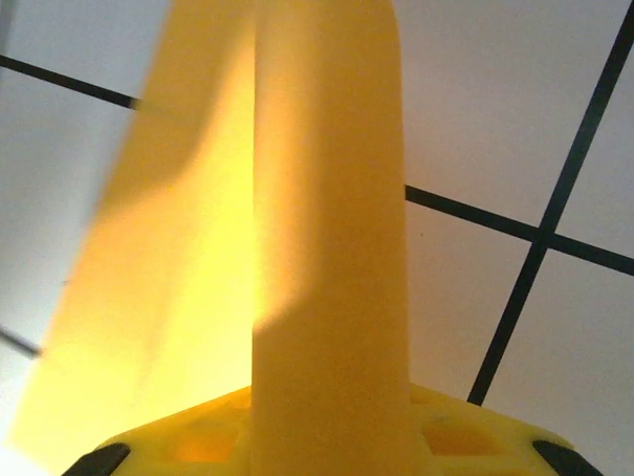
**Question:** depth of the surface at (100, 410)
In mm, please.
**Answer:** approximately 148 mm

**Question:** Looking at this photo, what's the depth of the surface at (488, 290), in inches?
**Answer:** approximately 4.3 in

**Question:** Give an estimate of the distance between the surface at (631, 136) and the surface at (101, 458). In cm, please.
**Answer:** approximately 12.9 cm

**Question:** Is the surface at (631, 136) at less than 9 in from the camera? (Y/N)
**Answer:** Y

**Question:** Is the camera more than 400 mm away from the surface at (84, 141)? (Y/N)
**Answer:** N

